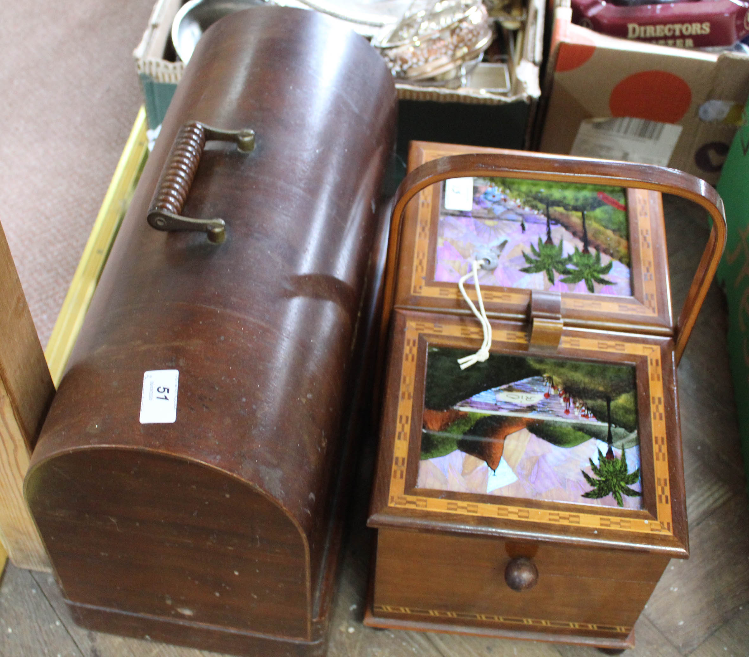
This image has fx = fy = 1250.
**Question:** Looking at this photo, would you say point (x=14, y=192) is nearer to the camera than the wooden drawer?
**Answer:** No.

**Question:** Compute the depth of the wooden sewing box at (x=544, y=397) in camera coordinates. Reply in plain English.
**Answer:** Measured from the camera, the wooden sewing box at (x=544, y=397) is 93.8cm away.

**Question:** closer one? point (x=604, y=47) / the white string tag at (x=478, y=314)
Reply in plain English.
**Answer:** Weighing point (x=604, y=47) against the white string tag at (x=478, y=314) for camera distance, the nearer is the white string tag at (x=478, y=314).

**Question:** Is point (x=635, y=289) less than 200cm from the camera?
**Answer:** Yes.

